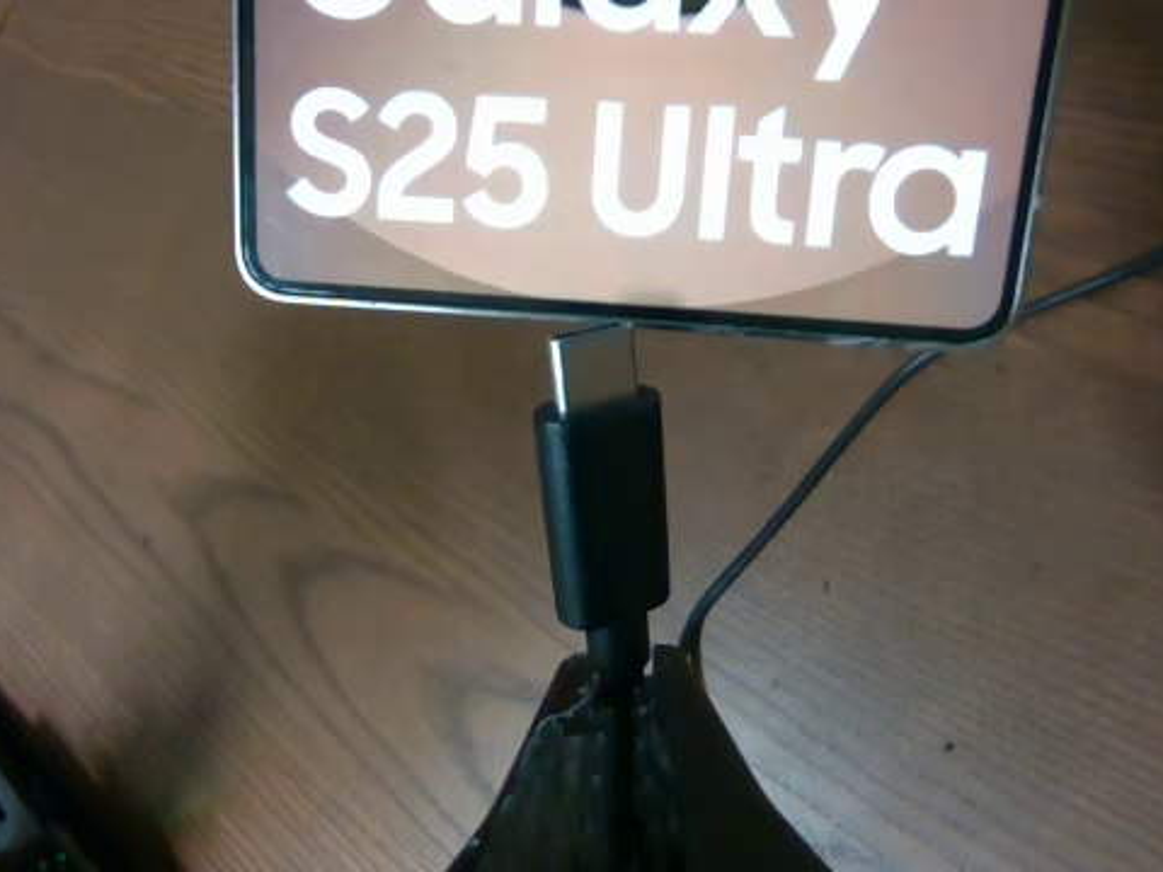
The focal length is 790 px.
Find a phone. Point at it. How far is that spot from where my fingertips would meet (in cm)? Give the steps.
Where the fingertips would meet: pixel (599, 721), depth ≈ 9.5 cm
Phone: pixel (708, 165), depth ≈ 7.4 cm
Ahead = object depth - fingertip depth = 7.4 - 9.5 = -2.1 cm
Right of the fingertips ≈ 1.0 cm
Down from the fingertips ≈ -6.0 cm
Straight-line distance = √(ahead² + right² + down²) = √((-2.1)² + 1.0² + (-6.0)²) = 6.4 cm
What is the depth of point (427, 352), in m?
0.391
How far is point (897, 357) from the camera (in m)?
0.292
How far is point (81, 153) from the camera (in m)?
0.581
